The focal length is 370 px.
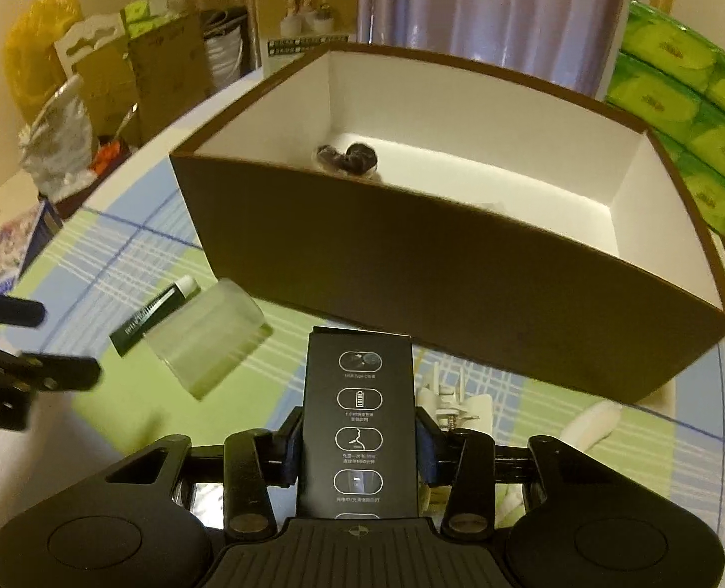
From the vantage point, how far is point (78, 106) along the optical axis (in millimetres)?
732

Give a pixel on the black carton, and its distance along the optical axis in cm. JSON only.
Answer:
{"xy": [359, 420], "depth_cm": 11.6}

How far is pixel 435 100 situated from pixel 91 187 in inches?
34.63

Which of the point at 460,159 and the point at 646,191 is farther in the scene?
the point at 460,159

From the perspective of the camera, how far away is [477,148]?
0.371 m

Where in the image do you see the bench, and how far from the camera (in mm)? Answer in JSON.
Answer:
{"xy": [279, 375], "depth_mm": 237}

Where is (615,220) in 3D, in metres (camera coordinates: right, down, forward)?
(0.274, -0.086, 0.333)

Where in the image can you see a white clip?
(452,400)

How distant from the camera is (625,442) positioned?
204mm

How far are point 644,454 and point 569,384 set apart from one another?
0.086 metres

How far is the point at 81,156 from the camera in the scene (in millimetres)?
801

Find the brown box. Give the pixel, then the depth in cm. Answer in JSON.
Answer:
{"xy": [459, 291], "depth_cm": 19.7}

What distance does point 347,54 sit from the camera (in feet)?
1.084

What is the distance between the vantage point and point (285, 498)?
0.168m

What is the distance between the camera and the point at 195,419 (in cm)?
21.4

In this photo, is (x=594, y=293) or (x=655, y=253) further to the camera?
(x=655, y=253)

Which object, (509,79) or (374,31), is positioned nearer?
(509,79)

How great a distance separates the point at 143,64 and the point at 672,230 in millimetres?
1213

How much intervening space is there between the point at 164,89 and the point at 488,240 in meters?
1.200

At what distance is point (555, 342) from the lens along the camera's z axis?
20.0cm

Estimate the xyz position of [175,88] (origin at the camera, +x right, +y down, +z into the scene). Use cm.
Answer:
(-60.3, -69.0, 97.7)
